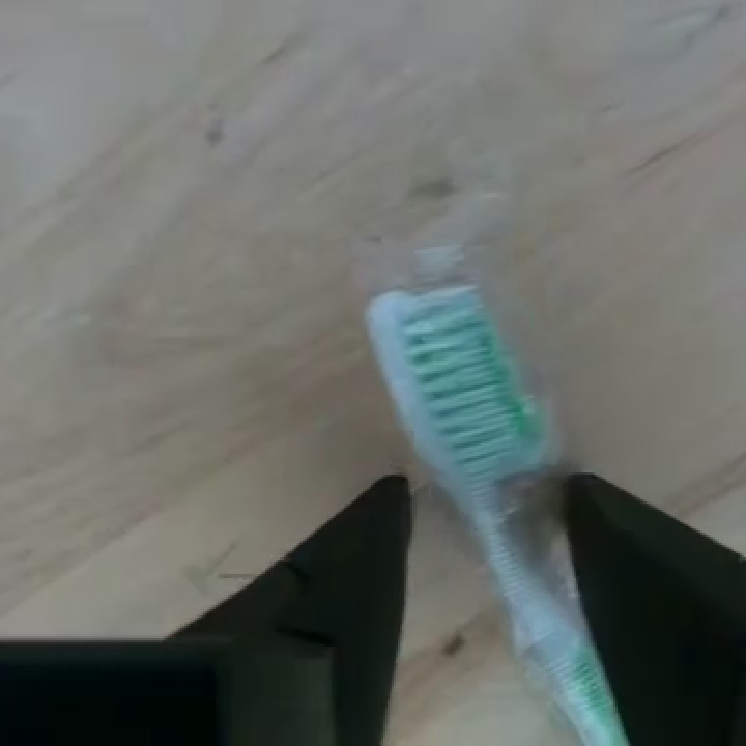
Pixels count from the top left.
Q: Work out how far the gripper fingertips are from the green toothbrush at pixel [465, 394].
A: 2.4 cm.
